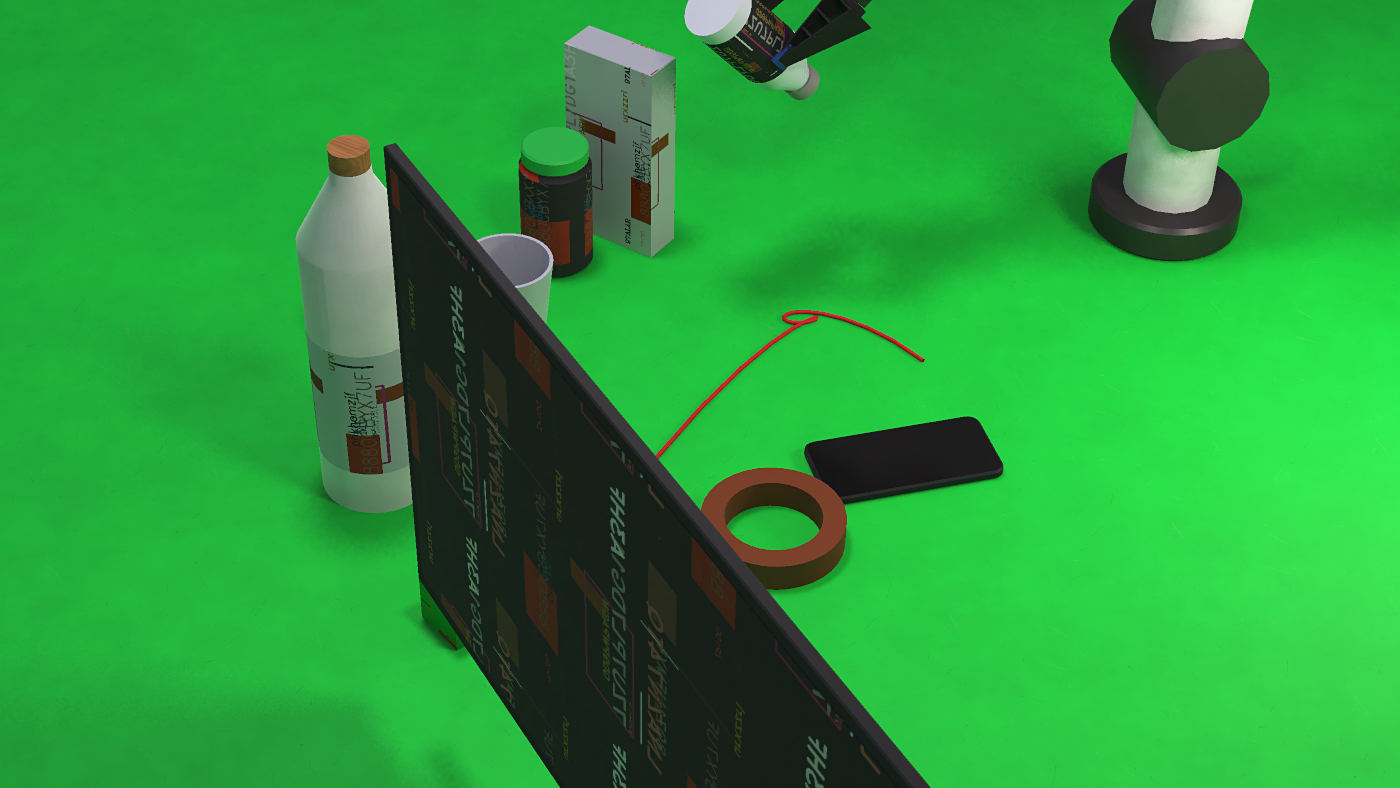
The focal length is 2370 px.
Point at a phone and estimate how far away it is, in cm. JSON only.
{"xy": [904, 459], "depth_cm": 188.8}
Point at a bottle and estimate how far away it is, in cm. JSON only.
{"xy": [750, 43], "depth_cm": 189.9}
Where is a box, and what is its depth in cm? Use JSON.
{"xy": [625, 135], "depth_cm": 204.0}
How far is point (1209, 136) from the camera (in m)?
2.042
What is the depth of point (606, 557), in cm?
125.8
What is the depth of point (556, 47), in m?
2.377
